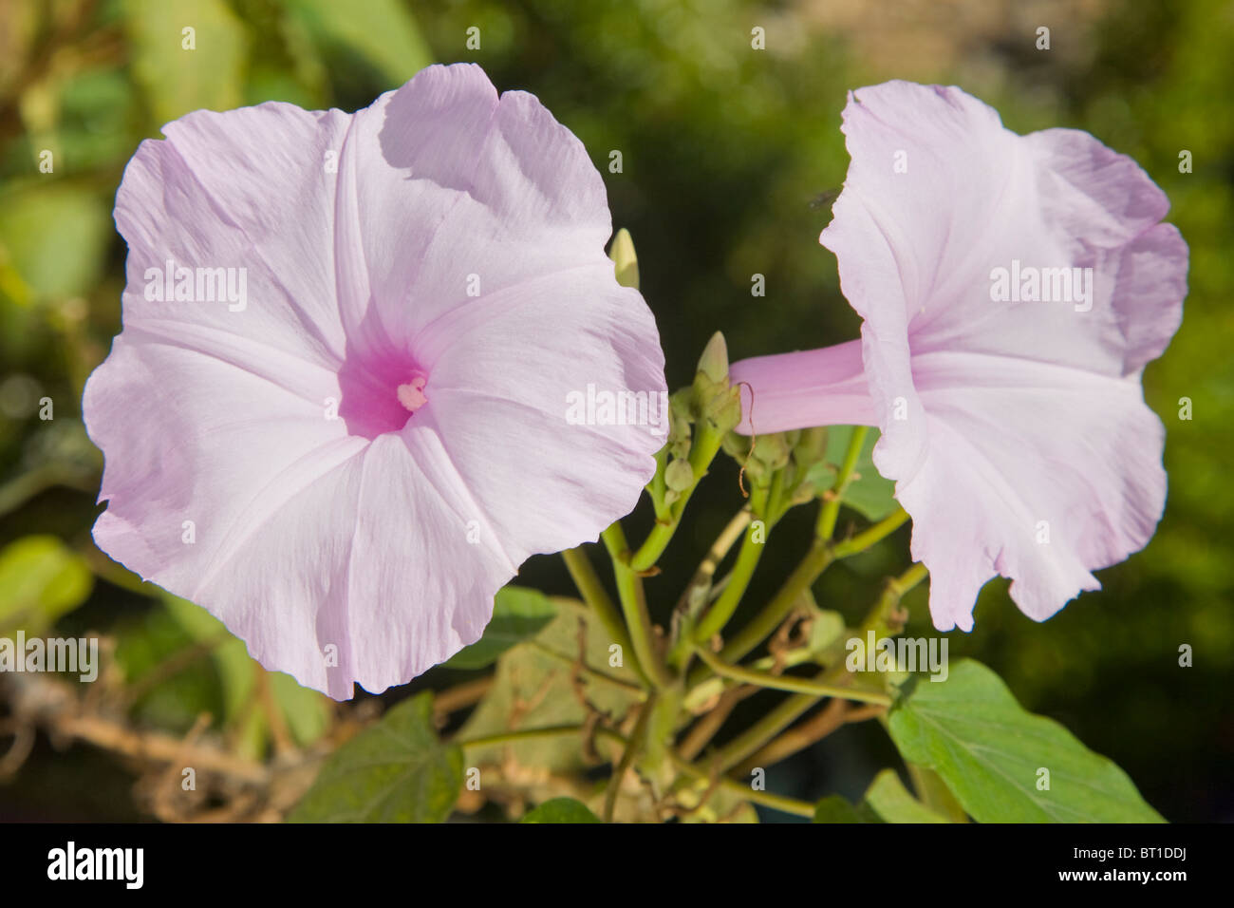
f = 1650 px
[INFO] distance the green leaf at (1008, 754) to the thick green stem at (826, 676): 1.1 inches
